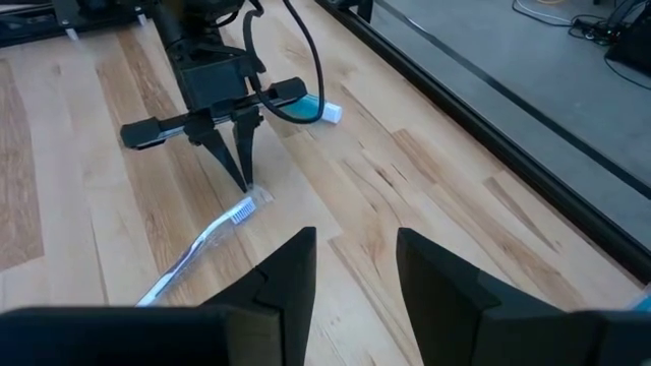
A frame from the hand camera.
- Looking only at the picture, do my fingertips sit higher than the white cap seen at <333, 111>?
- No.
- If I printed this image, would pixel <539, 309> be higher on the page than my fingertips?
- No.
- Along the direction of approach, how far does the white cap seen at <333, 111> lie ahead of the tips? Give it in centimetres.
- The white cap seen at <333, 111>: 33.5 cm.
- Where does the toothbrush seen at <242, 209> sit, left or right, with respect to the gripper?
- Should be left.
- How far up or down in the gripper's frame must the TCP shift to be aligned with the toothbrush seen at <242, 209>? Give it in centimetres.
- It's 9.2 cm down in the gripper's frame.
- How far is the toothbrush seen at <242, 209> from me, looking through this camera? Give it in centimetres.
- Somewhere near 34.9 cm.
